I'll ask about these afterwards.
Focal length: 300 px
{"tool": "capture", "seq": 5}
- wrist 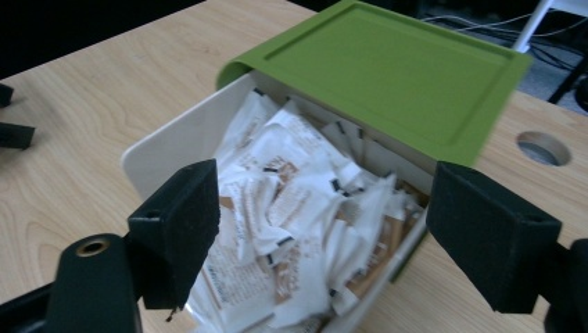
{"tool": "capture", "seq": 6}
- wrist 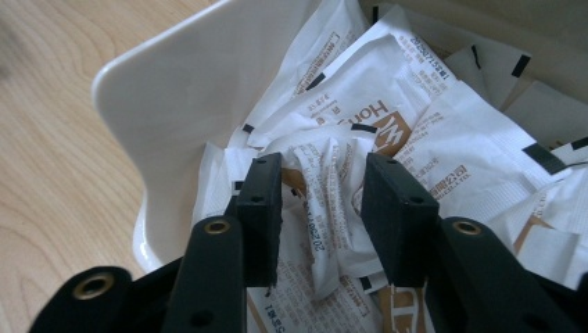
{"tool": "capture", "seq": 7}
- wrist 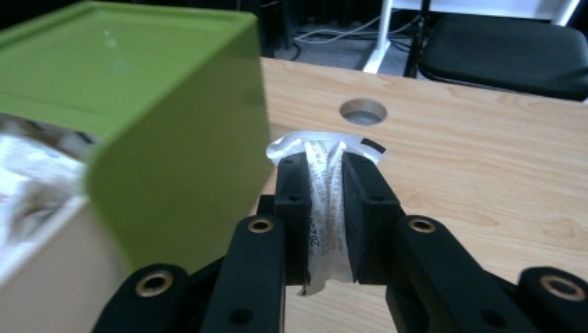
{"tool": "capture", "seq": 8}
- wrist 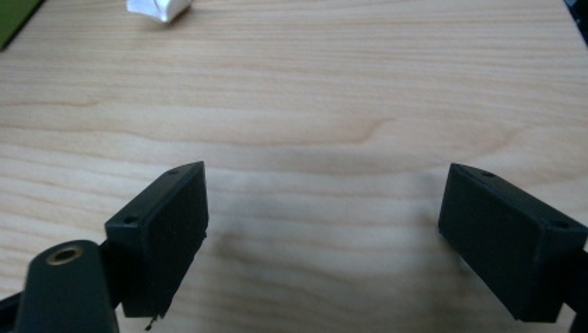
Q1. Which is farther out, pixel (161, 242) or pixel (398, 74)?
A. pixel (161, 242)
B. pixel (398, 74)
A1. B. pixel (398, 74)

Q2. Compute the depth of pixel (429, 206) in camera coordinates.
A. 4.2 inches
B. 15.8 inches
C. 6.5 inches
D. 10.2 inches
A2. A. 4.2 inches

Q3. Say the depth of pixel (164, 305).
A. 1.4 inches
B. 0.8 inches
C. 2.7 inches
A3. C. 2.7 inches

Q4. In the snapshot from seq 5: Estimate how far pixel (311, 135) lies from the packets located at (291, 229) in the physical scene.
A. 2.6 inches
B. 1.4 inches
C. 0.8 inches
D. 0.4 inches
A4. A. 2.6 inches

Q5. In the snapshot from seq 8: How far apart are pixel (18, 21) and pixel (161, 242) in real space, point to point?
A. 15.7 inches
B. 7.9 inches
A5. B. 7.9 inches

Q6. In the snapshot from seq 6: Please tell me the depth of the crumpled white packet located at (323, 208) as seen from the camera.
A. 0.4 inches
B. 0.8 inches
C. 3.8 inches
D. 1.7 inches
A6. C. 3.8 inches

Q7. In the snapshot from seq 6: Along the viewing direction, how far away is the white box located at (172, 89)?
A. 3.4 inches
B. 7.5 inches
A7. A. 3.4 inches

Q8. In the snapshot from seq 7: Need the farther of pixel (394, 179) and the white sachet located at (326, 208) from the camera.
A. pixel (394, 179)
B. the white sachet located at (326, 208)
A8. A. pixel (394, 179)

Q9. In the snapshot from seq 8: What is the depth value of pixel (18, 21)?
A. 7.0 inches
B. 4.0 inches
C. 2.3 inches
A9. A. 7.0 inches

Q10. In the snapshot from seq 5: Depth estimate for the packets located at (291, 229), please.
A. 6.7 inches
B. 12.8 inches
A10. A. 6.7 inches

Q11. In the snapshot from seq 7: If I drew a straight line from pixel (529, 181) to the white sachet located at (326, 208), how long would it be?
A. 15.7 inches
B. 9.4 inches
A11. B. 9.4 inches

